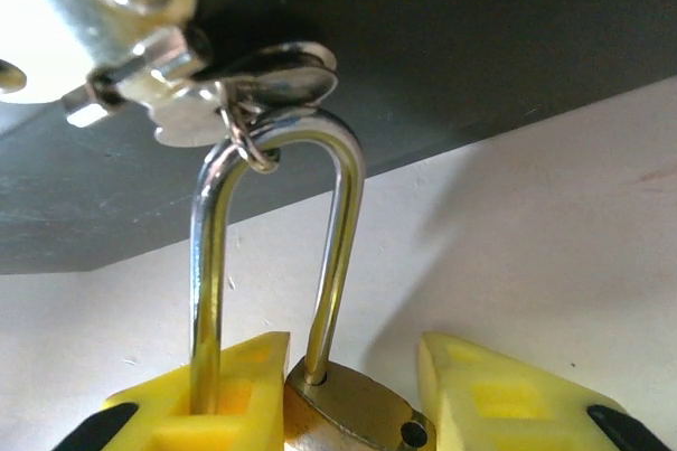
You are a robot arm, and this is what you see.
Input: Does the straight-line distance between the gripper's fingertips and the metal hasp at column 67, row 0 exceed 0.04 m?
1: No
2: Yes
Output: 2: Yes
Input: The metal hasp at column 67, row 0 is fixed in place; which horizontal direction should the dark painted box at column 470, row 34 be shifted to reach it?
1: left
2: right
Output: 1: left
Input: which direction does the brass padlock at column 347, row 425 need to be dragged to reach the dark painted box at column 470, row 34, right or left?
1: right
2: left
Output: 1: right
Input: Against the brass padlock at column 347, row 425 as a reference, what is the depth of the metal hasp at column 67, row 0 relative to the camera? Choose farther or closer.
1: closer
2: farther
Output: 1: closer
Input: Assuming the metal hasp at column 67, row 0 stays put, should the brass padlock at column 347, row 425 be carried down or up in the picture to reach it?
1: down
2: up
Output: 2: up
Input: To place the dark painted box at column 470, row 34 at the brass padlock at column 347, row 425, would a person move it down or up in the picture?
1: up
2: down
Output: 2: down
